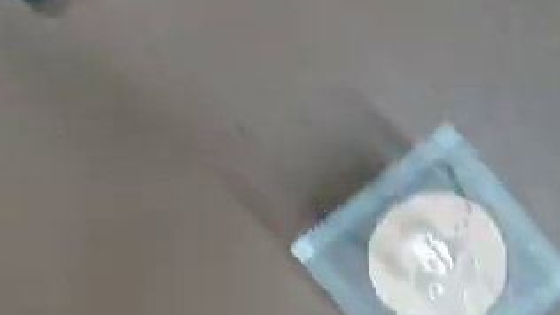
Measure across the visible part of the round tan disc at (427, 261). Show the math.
Real size ~ 8.2 cm
Edges: (369, 261), (505, 261)
Size in pixels = 505 - 369 = 136 px
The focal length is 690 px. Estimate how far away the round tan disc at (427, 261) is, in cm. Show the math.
Distance = focal length * real size / size in pixels = 690 * 8.2 / 136 = 41.6 cm
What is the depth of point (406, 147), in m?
0.55
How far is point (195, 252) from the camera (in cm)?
57.0
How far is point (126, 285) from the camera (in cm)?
57.9
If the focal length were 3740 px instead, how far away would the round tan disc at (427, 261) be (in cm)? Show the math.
Distance = focal length * real size / size in pixels = 3740 * 8.2 / 136 = 225.5 cm
